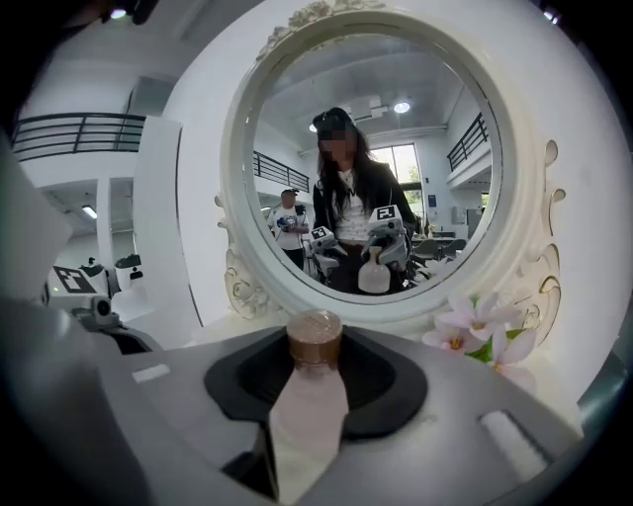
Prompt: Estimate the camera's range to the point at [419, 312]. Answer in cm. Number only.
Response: 15.0

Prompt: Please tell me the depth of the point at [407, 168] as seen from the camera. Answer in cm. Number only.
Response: 467.8

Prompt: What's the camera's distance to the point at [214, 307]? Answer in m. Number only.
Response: 0.539

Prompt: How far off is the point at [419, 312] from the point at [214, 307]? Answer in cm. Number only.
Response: 69.9

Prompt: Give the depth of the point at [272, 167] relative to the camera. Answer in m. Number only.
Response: 4.845

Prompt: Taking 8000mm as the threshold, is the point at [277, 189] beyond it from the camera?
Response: no

